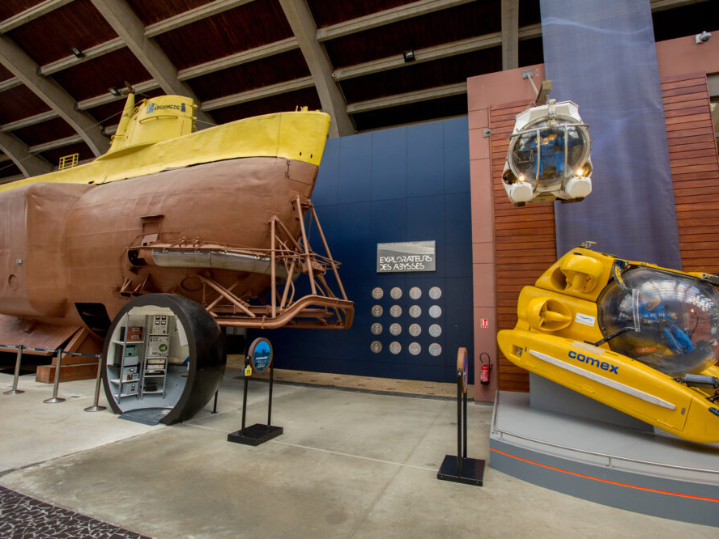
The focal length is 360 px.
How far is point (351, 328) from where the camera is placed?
1015cm

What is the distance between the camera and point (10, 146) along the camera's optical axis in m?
21.1

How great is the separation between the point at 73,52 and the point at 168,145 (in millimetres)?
12974

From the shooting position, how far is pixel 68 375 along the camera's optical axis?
833cm

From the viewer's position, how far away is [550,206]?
6.67 meters

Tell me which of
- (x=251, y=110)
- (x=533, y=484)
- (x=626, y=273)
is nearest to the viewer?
(x=533, y=484)

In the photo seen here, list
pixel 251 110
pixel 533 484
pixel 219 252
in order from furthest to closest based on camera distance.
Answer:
pixel 251 110
pixel 219 252
pixel 533 484

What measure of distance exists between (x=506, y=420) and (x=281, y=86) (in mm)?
16617

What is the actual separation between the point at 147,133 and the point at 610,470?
438 inches

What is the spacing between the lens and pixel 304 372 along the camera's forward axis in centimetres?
1050

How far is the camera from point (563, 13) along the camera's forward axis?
265 inches

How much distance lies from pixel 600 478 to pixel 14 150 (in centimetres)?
3001

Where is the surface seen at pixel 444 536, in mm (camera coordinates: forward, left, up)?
(2573, -607, -1911)

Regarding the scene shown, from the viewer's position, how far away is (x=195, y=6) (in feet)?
47.1

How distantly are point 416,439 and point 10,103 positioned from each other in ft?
87.6

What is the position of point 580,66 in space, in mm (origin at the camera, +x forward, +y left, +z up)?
(6447, -3993, 3655)

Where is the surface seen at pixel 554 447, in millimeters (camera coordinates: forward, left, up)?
(3515, -1913, -1745)

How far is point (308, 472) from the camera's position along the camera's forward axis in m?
3.70

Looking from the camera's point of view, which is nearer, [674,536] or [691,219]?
[674,536]

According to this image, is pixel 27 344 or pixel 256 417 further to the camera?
pixel 27 344

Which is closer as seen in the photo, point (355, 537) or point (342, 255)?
point (355, 537)

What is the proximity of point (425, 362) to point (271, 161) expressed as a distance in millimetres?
6058

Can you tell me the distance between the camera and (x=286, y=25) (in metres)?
14.4
